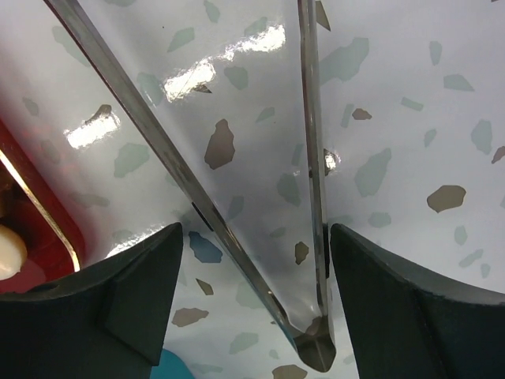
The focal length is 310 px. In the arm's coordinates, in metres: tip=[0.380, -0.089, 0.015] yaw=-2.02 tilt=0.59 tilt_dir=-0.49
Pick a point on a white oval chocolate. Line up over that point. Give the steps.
White oval chocolate: pixel (13, 248)
Where the gripper would land: (255, 227)
Error right in the image ≈ -0.107 m
Error up in the image ≈ -0.002 m
Image right, in the arm's axes = (cos(yaw), sin(yaw)) = (cos(-2.02), sin(-2.02)) = (-0.434, -0.901)
Image up, in the arm's axes = (-sin(yaw), cos(yaw)) = (0.901, -0.434)
Move = error right × image right + error up × image up = -0.107 × (-0.434, -0.901) + (-0.002) × (0.901, -0.434) = (0.045, 0.097) m
Goal = tip + move = (0.380, -0.089) + (0.045, 0.097) = (0.425, 0.008) m
Length of the move = √(0.045² + 0.097²) = 0.107 m
Lined up before moving (within 0.02 m)? 0.107 ≥ 0.02, so no
